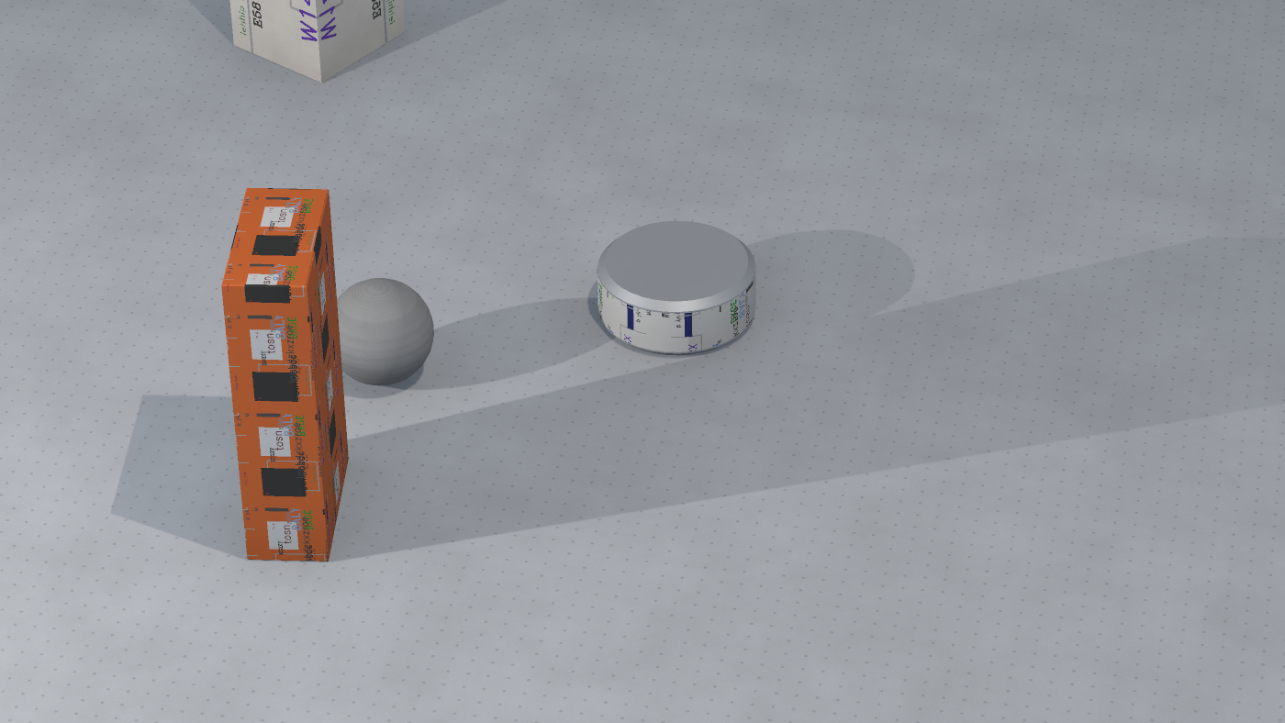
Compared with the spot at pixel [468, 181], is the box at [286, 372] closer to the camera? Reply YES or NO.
YES
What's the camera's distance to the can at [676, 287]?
About 6.7ft from the camera.
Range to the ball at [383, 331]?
6.6ft or so.
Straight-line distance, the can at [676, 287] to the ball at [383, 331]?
It comes to 0.5ft.
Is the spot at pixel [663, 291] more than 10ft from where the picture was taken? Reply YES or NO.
NO
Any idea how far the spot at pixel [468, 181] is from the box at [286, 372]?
~1.2ft
